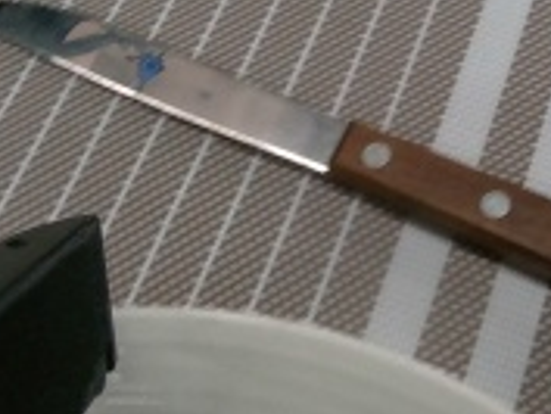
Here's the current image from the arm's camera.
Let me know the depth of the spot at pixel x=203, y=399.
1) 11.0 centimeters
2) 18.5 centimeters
1
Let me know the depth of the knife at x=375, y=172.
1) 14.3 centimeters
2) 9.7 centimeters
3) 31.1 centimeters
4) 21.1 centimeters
1
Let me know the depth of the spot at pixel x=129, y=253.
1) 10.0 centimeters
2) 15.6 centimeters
2
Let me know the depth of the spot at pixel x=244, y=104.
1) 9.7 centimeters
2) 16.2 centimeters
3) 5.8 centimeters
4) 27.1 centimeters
2
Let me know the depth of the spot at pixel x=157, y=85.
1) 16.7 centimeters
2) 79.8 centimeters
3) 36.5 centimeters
1
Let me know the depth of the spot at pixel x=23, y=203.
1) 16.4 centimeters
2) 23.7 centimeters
1
